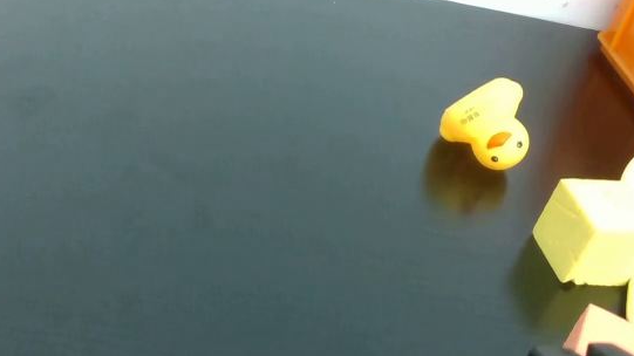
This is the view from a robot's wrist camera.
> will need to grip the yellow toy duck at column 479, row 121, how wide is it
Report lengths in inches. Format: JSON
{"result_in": 1.8}
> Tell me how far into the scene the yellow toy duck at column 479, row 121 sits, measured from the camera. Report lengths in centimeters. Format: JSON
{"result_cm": 39.3}
